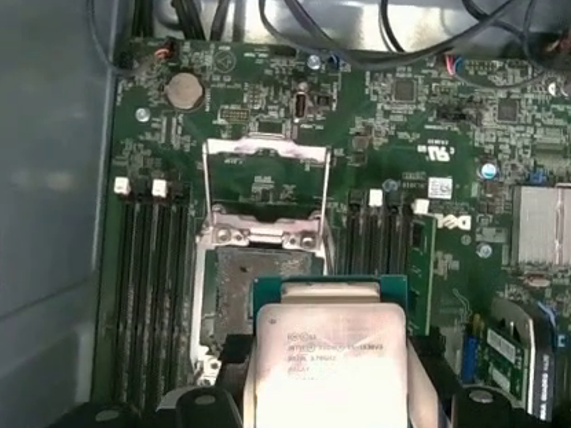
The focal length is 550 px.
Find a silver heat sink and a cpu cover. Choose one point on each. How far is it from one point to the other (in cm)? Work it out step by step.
Silver heat sink: pixel (557, 226), depth ~ 29.1 cm
Cpu cover: pixel (264, 146), depth ~ 30.4 cm
Offset in the image plane ~ 16.3 cm
Depth offset = 30.4 - 29.1 = 1.3 cm
Straight-line distance = sqrt(offset in the image plane**2 + depth offset**2) = sqrt(16.3**2 + 1.3**2) = 16.4 cm
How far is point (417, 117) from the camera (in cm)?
30.6
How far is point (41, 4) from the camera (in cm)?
22.6
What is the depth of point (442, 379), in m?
0.13
